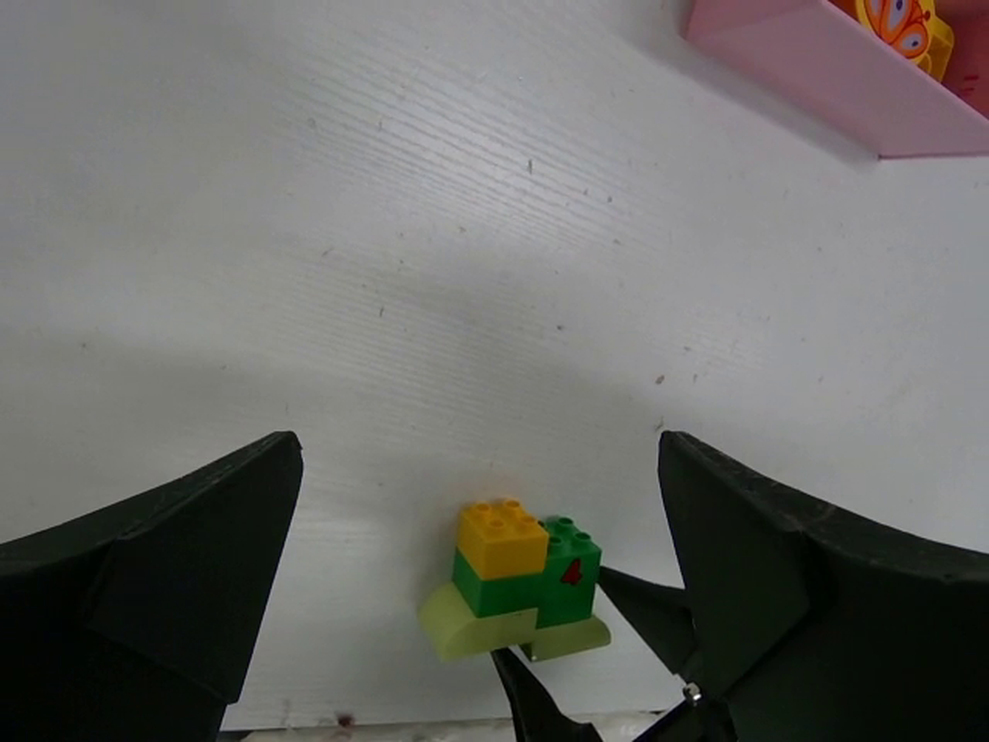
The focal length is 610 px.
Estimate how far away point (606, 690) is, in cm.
36.7
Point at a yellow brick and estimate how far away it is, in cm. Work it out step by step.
Position in the image: (502, 541)
Edges: (457, 544), (548, 534)
Apparent size = √((548 - 457)² + (544 - 534)²) = 92 px
True size ≈ 4.2 cm
Depth = focal length · true size / apparent size = 610 · 4.2 / 92 = 27.8 cm
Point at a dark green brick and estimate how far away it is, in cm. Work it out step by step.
Position in the image: (510, 594)
Edges: (453, 580), (536, 603)
Apparent size = √((536 - 453)² + (603 - 580)²) = 86 px
True size ≈ 4.0 cm
Depth = focal length · true size / apparent size = 610 · 4.0 / 86 = 28.4 cm
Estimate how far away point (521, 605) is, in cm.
27.7
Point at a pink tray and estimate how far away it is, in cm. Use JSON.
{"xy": [801, 47], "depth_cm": 24.5}
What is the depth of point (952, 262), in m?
0.404
